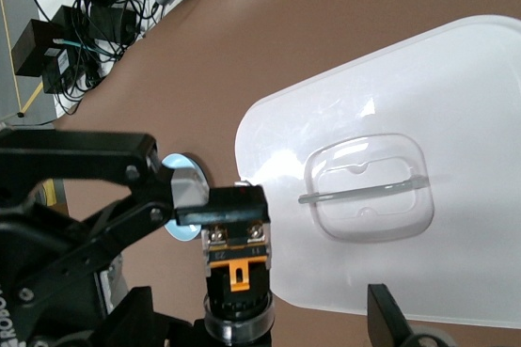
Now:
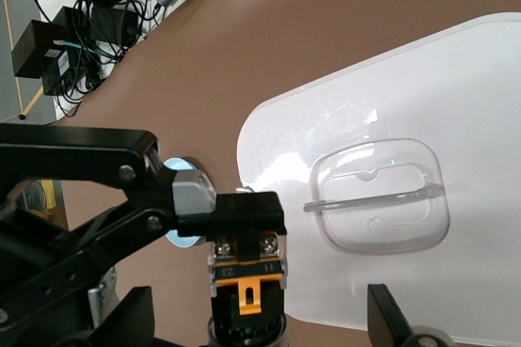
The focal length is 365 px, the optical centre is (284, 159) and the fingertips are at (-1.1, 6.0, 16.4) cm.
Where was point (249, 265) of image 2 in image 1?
[238, 249]
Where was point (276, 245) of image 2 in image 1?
[262, 232]
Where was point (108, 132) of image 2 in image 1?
[114, 136]
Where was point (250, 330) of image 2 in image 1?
[240, 304]
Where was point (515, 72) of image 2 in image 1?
[492, 72]
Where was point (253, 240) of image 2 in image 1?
[242, 227]
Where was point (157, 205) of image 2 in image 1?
[158, 199]
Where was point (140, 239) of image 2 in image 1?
[144, 228]
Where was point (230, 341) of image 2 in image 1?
[223, 314]
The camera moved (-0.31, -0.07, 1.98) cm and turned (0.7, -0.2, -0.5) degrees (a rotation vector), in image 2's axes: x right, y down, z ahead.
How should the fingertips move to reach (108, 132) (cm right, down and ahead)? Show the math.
Same point in image 1: (114, 136)
Lens distortion: small
Without the rotation = (114, 136) rotated by (-0.7, 0.2, 0.5) degrees = (116, 139)
Shift in x = 116 - 108 = 8 px, too small to triangulate
Depth by eye ≈ 14.9 cm
Right of the camera = (x - centre x) × depth / focal length = (108 - 284) × 14.9 / 365 = -7.2 cm
Down from the camera = (y - centre y) × depth / focal length = (132 - 159) × 14.9 / 365 = -1.1 cm
From the fingertips = (right, down, depth) - fingertips = (-7.2, -1.1, 14.9) - (-1.1, 6.0, 16.4) = (-6.1, -7.1, -1.5) cm
Between the fingers? no
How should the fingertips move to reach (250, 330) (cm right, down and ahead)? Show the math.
Same point in image 1: (240, 304)
Lens distortion: small
Without the rotation = (240, 304) rotated by (-0.7, 0.2, 0.5) degrees = (240, 309)
Shift in y = 309 - 330 = -21 px
Pixels from centre = 309 - 159 = 150 px
Depth = (focal length × move down - pixels from centre × move ahead) / shift = (365 × (-0.07) - 150 × 1.98) / (-21) = (-25.55 - 297) / (-21) = -322.55 / (-21) = 15.4 cm
Right of the camera = (x - centre x) × depth / focal length = (250 - 284) × 15.4 / 365 = -1.4 cm
Down from the camera = (y - centre y) × depth / focal length = (330 - 159) × 15.4 / 365 = 7.2 cm
From the fingertips = (right, down, depth) - fingertips = (-1.4, 7.2, 15.4) - (-1.1, 6.0, 16.4) = (-0.3, 1.2, -1.0) cm
Between the fingers? maybe
